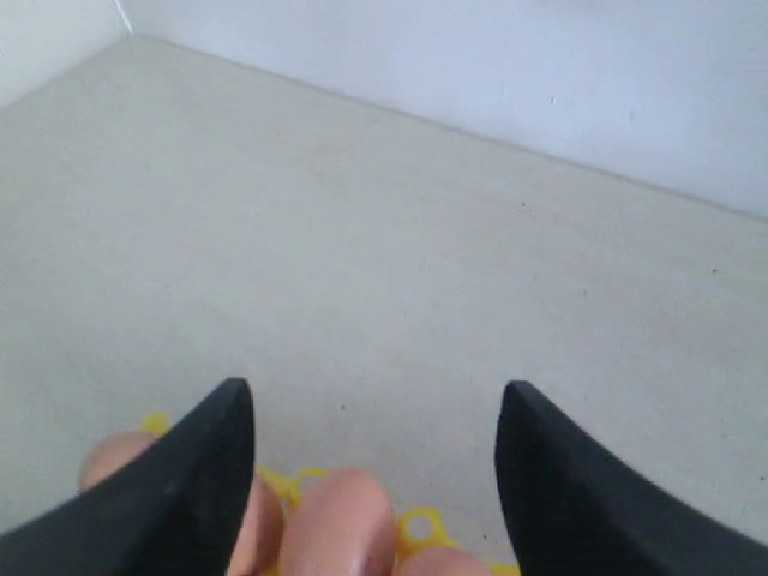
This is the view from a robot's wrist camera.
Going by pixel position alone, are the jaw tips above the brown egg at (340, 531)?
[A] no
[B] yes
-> B
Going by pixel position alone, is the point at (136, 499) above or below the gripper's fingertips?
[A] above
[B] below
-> B
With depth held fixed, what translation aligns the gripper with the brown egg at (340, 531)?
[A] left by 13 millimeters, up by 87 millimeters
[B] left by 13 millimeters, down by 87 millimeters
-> B
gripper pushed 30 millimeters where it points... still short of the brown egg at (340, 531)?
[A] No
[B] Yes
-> B
